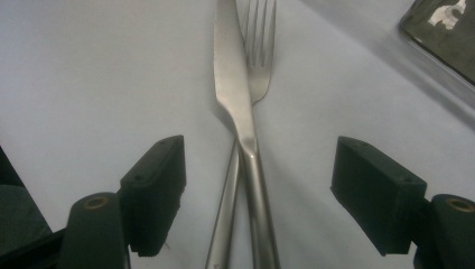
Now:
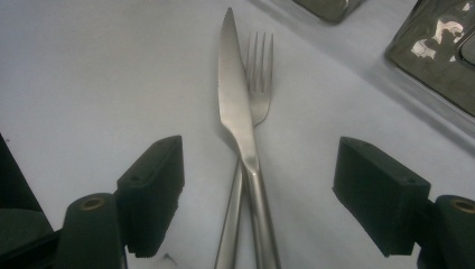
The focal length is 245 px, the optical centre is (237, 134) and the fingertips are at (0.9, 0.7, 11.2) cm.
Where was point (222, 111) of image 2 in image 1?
[218, 87]
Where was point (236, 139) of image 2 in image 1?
[233, 118]
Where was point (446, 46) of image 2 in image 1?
[470, 16]
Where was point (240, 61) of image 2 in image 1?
[238, 30]
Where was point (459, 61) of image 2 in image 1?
out of view
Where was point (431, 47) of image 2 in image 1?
[452, 17]
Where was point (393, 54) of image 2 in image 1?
[409, 25]
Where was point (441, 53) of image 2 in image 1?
[463, 24]
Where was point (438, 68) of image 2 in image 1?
[458, 42]
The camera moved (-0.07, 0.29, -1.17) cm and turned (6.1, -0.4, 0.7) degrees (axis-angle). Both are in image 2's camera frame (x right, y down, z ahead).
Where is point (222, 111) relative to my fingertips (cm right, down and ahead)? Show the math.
Match in image 1: (218, 87)
Lens distortion: small
Without the rotation = (218, 87) rotated by (-6.1, 0.4, -0.7) degrees = (220, 114)
Parallax in y = 114 - 111 = 3 px, too small to triangulate
Depth by eye ≈ 15.6 cm
Right of the camera = (x - centre x) * depth / focal length = (222 - 237) * 15.6 / 245 = -1.0 cm
Down from the camera = (y - centre y) * depth / focal length = (111 - 134) * 15.6 / 245 = -1.5 cm
Offset = (right, down, depth) - fingertips = (-1.0, -1.5, 15.6) - (0.9, 0.7, 11.2) = (-1.9, -2.2, 4.4) cm
Would the fingertips close on that exact spot? no
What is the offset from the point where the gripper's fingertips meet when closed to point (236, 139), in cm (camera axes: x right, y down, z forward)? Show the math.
Match in image 1: (233, 118)
Lens distortion: small
Without the rotation = (233, 118) rotated by (-6.1, 0.4, -0.7) degrees = (235, 144)
Parallax in y = 144 - 139 = 5 px, too small to triangulate
Depth by eye ≈ 15.2 cm
Right of the camera = (x - centre x) * depth / focal length = (236 - 237) * 15.2 / 245 = -0.1 cm
Down from the camera = (y - centre y) * depth / focal length = (139 - 134) * 15.2 / 245 = 0.3 cm
Offset = (right, down, depth) - fingertips = (-0.1, 0.3, 15.2) - (0.9, 0.7, 11.2) = (-1.0, -0.4, 4.0) cm
Would the fingertips close on that exact spot? no
